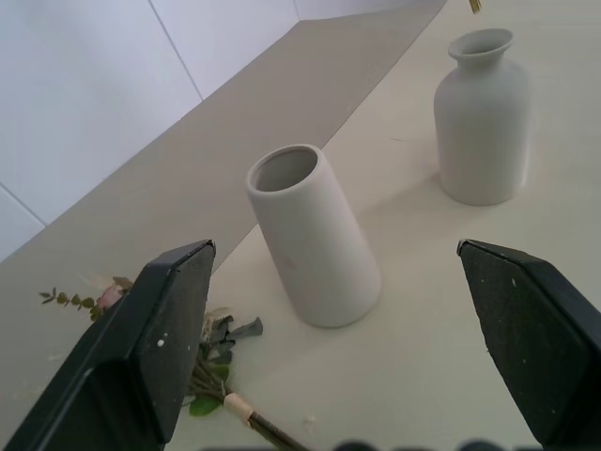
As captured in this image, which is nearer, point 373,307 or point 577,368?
point 577,368

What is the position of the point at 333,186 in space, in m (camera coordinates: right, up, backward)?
(0.023, 0.028, -0.247)

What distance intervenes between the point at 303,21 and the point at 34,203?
31.87 inches

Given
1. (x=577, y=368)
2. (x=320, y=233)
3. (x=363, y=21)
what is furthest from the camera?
(x=363, y=21)

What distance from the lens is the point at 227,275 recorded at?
1.283 feet

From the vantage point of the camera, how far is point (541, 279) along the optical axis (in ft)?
0.233

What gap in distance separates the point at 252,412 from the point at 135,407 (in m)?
0.231

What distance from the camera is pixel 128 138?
699mm

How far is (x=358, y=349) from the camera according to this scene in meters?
0.287

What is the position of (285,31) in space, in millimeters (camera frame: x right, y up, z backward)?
(-37, 528, -980)

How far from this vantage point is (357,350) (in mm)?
286

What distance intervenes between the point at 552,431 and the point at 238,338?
28.9cm

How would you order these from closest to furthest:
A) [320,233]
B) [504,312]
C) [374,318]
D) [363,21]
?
1. [504,312]
2. [320,233]
3. [374,318]
4. [363,21]

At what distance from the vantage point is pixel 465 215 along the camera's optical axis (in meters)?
0.343

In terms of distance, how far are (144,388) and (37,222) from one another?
682 mm

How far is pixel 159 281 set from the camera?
0.237 ft

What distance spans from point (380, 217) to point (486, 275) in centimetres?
29.2

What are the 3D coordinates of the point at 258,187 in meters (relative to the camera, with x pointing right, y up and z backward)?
(-0.028, 0.028, -0.251)

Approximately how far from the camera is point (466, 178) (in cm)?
32.8

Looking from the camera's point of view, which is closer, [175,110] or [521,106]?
[521,106]

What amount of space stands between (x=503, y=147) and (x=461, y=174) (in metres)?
0.040

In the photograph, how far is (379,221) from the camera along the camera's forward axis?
37.5 centimetres
